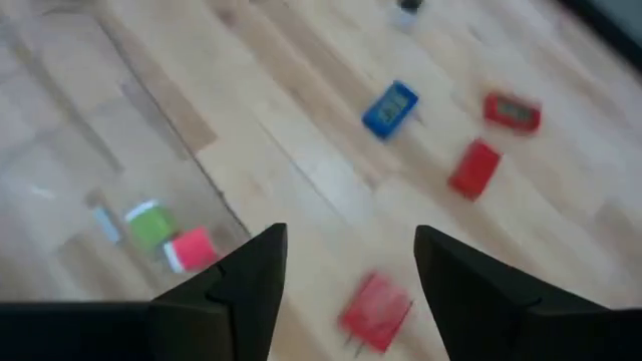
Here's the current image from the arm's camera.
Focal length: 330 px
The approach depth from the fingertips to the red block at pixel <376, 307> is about 13.5 cm.
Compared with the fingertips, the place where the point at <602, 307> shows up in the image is lower.
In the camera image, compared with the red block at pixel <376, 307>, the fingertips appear higher.
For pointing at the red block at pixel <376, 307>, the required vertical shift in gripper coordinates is down.
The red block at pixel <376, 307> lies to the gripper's right.
